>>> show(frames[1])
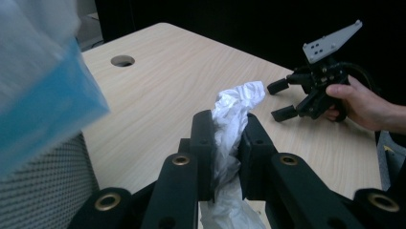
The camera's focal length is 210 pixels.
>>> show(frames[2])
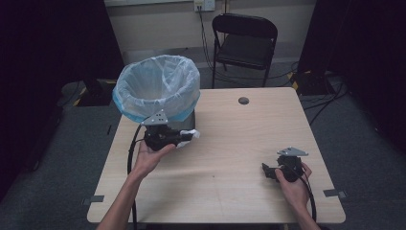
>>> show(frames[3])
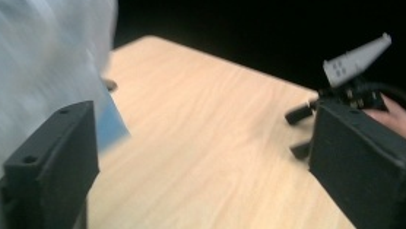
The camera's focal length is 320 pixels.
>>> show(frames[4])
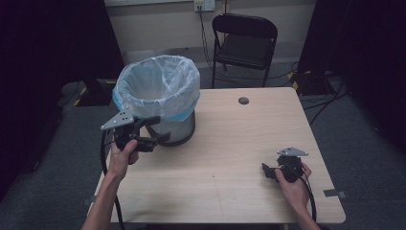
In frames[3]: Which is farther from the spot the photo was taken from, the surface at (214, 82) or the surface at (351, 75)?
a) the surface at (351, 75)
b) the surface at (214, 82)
b

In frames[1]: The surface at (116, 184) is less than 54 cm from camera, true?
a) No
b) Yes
b

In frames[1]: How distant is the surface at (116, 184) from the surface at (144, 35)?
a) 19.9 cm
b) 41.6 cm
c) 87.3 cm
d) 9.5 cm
b

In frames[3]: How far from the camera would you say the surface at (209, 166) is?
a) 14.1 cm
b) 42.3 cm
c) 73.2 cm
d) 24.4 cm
b

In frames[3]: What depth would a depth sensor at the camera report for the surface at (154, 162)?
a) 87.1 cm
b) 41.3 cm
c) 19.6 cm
b

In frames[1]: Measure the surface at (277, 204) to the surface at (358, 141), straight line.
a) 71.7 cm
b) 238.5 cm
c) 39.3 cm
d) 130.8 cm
c

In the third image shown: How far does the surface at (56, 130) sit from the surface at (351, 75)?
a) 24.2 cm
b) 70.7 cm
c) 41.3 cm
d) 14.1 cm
c

